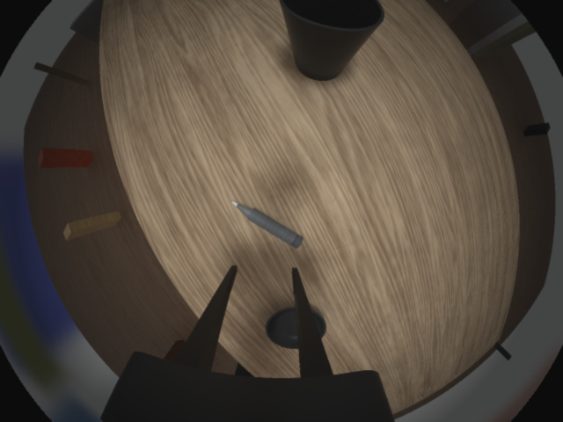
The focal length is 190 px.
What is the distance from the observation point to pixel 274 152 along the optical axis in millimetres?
215

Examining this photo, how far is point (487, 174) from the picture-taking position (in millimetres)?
195

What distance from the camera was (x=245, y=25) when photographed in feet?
0.61

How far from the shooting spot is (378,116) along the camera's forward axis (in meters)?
0.20

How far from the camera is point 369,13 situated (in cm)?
9.9

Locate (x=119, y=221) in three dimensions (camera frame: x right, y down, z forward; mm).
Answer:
(-1323, 90, 1190)

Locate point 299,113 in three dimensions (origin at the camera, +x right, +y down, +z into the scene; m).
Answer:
(0.021, -0.113, 0.206)

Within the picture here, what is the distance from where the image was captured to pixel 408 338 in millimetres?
248

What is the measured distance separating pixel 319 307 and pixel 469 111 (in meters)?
0.40

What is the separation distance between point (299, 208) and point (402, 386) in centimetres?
53.4

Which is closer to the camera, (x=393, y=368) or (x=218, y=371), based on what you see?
(x=393, y=368)

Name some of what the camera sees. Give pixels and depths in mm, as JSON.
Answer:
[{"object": "marker", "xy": [271, 225], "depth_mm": 213}, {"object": "bowl", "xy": [287, 329], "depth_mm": 246}, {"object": "cup", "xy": [327, 42], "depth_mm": 112}]

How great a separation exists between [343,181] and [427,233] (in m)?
0.15

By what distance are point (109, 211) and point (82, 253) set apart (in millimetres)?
905

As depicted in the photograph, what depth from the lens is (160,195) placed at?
231 mm

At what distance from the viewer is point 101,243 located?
4.076 feet

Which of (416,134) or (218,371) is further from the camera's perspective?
(218,371)

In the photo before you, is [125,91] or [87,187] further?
[87,187]
